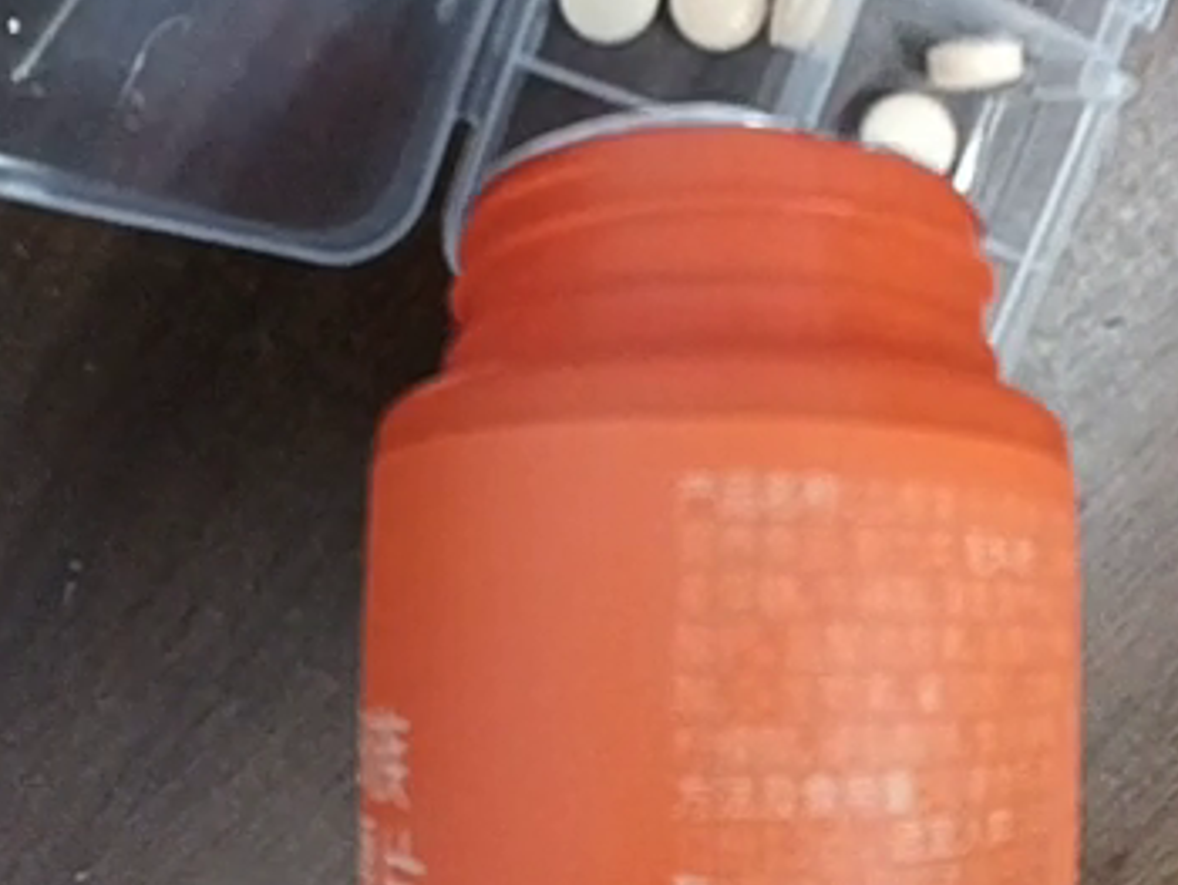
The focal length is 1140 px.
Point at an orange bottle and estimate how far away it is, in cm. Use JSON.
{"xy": [725, 627], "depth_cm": 5.5}
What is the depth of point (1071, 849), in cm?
6.5
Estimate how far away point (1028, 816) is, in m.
0.060
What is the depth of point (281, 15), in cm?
12.4
